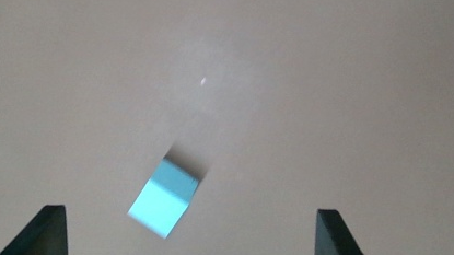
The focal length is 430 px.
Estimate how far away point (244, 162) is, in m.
0.564
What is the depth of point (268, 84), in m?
0.534
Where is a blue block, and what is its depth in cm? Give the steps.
Pixel: (165, 197)
Edges: (146, 225), (183, 171)
Size in the image = √((183 - 146)² + (225 - 171)²) = 65 px
Physical size ≈ 8.4 cm
Depth = focal length × physical size / size in the image = 430 × 8.4 / 65 = 55.6 cm
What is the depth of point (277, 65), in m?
0.526
